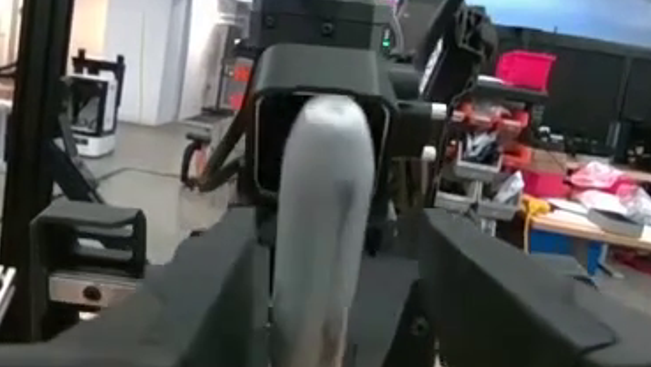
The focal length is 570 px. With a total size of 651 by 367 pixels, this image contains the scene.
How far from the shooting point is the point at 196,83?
5478 mm

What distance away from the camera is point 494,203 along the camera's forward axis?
2.049 m

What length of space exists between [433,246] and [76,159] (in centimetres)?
48.7

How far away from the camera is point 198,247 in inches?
3.33

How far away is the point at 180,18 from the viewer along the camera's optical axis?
528.6 centimetres

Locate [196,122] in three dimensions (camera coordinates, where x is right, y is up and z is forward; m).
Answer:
(-1.283, 0.606, 5.529)

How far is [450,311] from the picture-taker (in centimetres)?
9.3

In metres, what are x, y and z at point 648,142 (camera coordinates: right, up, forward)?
(2.389, 0.319, 4.391)

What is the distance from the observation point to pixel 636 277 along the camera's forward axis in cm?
404.5

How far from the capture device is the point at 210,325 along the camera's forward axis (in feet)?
0.222

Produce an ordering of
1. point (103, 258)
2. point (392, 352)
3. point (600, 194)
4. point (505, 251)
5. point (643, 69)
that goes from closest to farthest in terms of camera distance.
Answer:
point (505, 251)
point (392, 352)
point (103, 258)
point (600, 194)
point (643, 69)

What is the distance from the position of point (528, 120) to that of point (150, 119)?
4.216 m

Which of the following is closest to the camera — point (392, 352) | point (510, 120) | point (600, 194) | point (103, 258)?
point (392, 352)

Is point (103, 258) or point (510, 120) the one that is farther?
point (510, 120)

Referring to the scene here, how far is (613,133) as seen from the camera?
14.552 ft

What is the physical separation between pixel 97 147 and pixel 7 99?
3.211 feet

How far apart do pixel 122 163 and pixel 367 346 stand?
16.438ft

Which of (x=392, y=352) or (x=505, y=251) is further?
(x=392, y=352)

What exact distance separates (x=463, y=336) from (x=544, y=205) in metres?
2.288

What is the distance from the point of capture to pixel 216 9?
5349 mm

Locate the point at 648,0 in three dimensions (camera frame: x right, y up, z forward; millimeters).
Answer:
(2633, 1501, 4723)

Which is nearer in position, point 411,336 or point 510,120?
point 411,336

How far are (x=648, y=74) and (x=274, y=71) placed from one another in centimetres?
497.0
